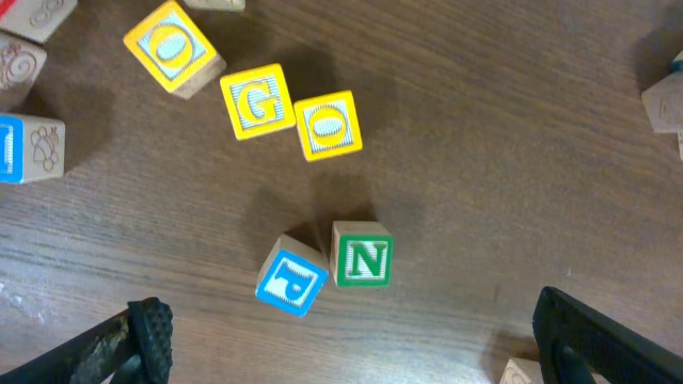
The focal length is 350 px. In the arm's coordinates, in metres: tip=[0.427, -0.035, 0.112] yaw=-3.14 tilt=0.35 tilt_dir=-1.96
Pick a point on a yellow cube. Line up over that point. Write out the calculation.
Yellow cube: at (328, 127)
Spot straight below the gripper: (312, 222)
Offset right in the picture ≈ 0.005 m
Offset up in the picture ≈ 0.056 m
Picture right, in the arm's axes = (cos(yaw), sin(yaw)) = (cos(-3.14), sin(-3.14)) = (-1.000, -0.002)
Picture up, in the arm's axes = (-sin(yaw), cos(yaw)) = (0.002, -1.000)
Move = offset right × picture right + offset up × picture up = 0.005 × (-1.000, -0.002) + 0.056 × (0.002, -1.000) = (-0.005, -0.056) m
Goal = tip + move = (0.427, -0.035) + (-0.005, -0.056) = (0.422, -0.091) m
Length of the move = √((-0.005)² + (-0.056)²) = 0.056 m
Lined up before the move (within 0.02 m)? 0.056 ≥ 0.02, so no
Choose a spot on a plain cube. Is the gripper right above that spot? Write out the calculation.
Plain cube: at (32, 17)
Spot straight below the gripper: (312, 222)
Offset right in the picture ≈ -0.133 m
Offset up in the picture ≈ 0.104 m
Picture right, in the arm's axes = (cos(yaw), sin(yaw)) = (cos(-3.14), sin(-3.14)) = (-1.000, -0.002)
Picture up, in the arm's axes = (-sin(yaw), cos(yaw)) = (0.002, -1.000)
Move = offset right × picture right + offset up × picture up = -0.133 × (-1.000, -0.002) + 0.104 × (0.002, -1.000) = (0.133, -0.104) m
Goal = tip + move = (0.427, -0.035) + (0.133, -0.104) = (0.560, -0.139) m
Length of the move = √(0.133² + (-0.104)²) = 0.169 m
Lined up (within 0.02 m)? 0.169 ≥ 0.02, so no
